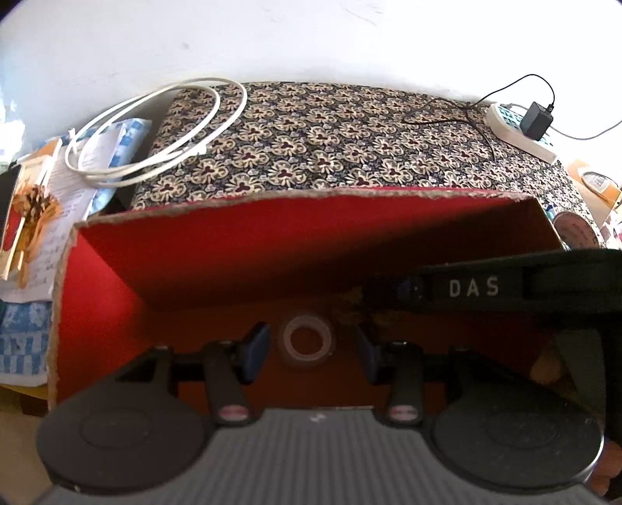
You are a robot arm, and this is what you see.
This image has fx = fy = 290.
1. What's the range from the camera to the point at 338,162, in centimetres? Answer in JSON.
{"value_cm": 33}
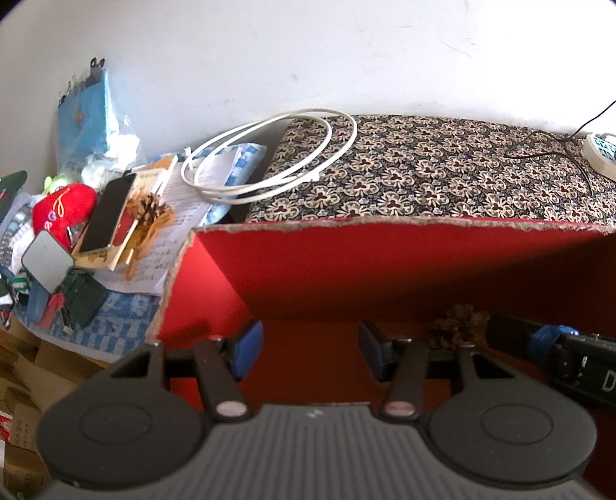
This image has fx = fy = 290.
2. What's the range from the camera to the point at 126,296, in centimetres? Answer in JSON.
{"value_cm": 32}
